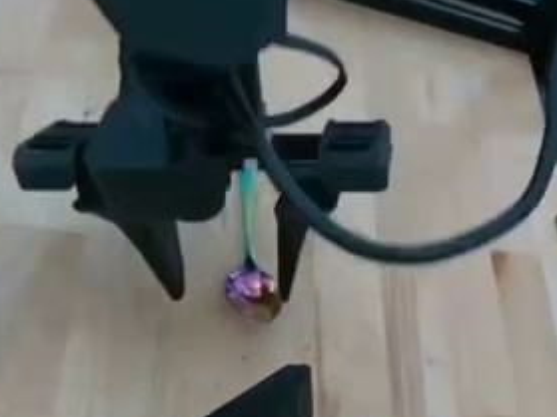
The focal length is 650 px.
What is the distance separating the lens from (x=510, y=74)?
610 mm

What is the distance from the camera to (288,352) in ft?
1.268

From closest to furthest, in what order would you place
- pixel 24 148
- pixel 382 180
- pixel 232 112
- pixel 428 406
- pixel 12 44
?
pixel 232 112
pixel 382 180
pixel 24 148
pixel 428 406
pixel 12 44

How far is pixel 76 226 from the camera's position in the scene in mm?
403

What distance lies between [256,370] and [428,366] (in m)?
0.112

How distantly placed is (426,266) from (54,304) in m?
0.237

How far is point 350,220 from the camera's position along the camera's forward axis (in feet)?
1.496

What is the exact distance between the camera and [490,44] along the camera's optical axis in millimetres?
628

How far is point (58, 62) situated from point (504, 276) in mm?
343

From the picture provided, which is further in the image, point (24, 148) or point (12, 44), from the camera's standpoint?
point (12, 44)

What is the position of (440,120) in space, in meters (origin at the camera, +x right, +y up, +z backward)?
(0.138, 0.075, -0.543)

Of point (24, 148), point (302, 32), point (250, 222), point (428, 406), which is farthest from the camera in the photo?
point (302, 32)

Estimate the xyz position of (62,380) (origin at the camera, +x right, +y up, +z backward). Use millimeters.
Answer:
(-109, -89, -349)

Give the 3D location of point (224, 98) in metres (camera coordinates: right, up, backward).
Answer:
(-0.020, 0.042, -0.266)

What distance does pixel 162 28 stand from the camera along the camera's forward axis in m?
0.221

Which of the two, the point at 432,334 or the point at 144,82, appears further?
the point at 432,334

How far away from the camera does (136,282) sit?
1.281 feet

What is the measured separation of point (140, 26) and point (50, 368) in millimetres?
205

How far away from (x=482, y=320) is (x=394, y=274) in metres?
0.071

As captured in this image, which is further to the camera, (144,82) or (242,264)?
(242,264)

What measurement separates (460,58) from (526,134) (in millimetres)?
97

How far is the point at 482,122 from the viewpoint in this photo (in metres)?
0.557

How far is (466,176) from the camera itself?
513 millimetres
